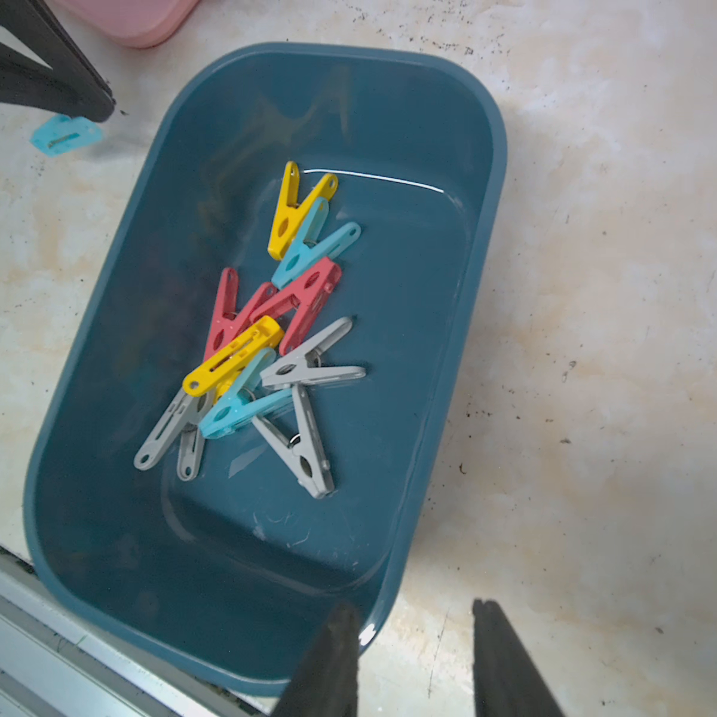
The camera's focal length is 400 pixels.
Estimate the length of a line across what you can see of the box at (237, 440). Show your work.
Actual size ~ 26.5 cm
Endpoints: (175, 665), (348, 47)
Apparent size = sqrt((348 - 175)**2 + (665 - 47)**2) = 642 px
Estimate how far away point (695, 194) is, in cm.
20.4
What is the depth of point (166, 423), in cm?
22.2
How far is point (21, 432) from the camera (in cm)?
24.7
